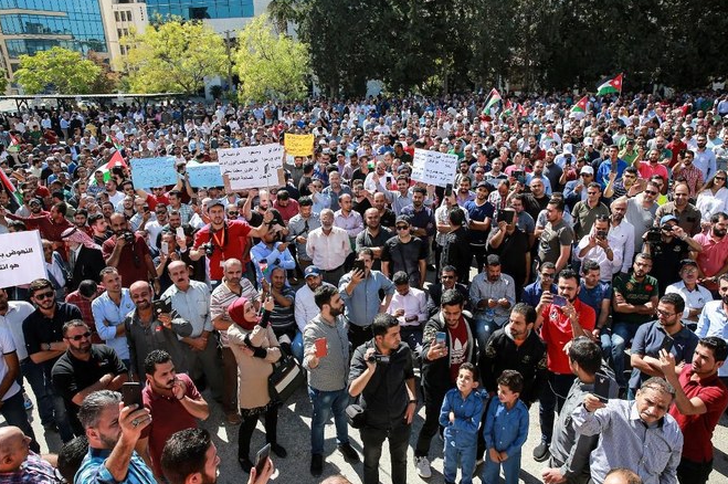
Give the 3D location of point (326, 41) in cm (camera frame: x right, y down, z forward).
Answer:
(-248, -1324, 3572)

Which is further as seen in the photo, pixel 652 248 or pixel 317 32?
pixel 317 32

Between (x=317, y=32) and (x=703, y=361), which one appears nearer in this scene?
(x=703, y=361)

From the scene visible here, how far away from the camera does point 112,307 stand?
5552 millimetres

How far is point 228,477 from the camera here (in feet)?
16.1

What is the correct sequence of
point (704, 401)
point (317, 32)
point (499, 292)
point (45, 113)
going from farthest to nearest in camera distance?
point (317, 32)
point (45, 113)
point (499, 292)
point (704, 401)

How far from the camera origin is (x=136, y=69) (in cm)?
5068

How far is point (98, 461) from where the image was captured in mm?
3120

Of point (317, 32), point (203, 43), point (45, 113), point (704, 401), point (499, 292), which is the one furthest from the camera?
point (203, 43)

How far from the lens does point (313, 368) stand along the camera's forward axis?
4.59 meters

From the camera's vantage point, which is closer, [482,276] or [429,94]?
[482,276]

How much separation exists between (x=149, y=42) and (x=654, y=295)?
146 ft

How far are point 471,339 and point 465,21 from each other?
32212 millimetres

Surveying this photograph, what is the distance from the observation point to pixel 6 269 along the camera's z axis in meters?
5.28

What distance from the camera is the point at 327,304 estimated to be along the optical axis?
466 centimetres

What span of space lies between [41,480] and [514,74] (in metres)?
35.5

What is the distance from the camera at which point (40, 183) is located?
484 inches

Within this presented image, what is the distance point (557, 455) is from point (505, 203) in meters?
4.77

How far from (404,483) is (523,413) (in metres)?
1.18

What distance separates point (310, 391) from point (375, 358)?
1.11 meters

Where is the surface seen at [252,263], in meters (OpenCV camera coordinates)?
(-1.61, 0.31, 7.81)

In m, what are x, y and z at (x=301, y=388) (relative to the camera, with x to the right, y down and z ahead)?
(-0.75, 1.74, 6.41)

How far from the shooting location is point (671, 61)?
98.8 ft
